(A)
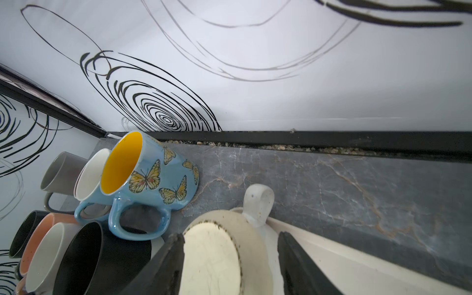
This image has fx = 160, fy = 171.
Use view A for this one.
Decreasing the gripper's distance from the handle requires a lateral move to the left.
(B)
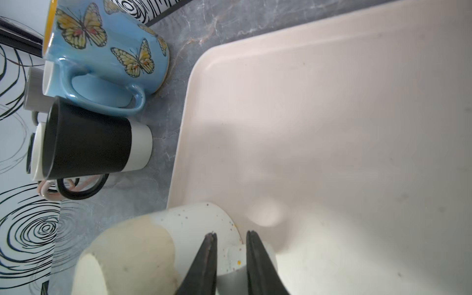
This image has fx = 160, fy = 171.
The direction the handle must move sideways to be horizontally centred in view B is right.
